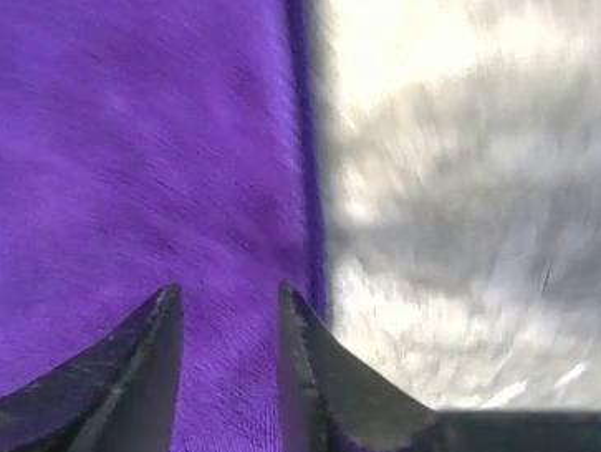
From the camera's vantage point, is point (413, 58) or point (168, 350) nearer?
point (168, 350)

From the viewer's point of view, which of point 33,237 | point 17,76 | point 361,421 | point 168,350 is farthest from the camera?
point 33,237

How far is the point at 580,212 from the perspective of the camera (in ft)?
0.49

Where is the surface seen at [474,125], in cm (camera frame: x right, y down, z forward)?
(3.9, -2.3, 14.9)

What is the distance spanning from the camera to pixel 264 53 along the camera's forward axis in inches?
6.10

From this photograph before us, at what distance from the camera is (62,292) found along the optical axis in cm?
19.9

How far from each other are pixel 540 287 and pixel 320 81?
0.235ft

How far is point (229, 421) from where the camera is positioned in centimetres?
20.1

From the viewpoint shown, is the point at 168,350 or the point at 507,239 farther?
the point at 507,239

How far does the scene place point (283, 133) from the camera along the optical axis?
16.2 centimetres

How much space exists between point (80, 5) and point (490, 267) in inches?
4.77

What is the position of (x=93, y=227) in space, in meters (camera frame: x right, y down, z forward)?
(-0.061, 0.000, 0.186)

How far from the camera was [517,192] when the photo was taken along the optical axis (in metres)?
0.15

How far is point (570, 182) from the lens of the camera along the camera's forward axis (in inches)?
5.84

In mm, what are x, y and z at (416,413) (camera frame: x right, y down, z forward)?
(14, 22, 78)

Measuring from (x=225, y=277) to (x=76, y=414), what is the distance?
0.11 metres

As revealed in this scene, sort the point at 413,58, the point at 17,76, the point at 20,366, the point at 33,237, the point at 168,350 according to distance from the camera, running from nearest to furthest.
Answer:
the point at 168,350, the point at 413,58, the point at 17,76, the point at 33,237, the point at 20,366

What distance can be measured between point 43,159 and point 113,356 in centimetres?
10.3

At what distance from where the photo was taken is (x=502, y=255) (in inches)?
6.25

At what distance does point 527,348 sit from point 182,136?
102mm

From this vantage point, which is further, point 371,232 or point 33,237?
point 33,237

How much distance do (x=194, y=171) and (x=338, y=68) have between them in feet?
0.15

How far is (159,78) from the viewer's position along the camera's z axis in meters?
0.16
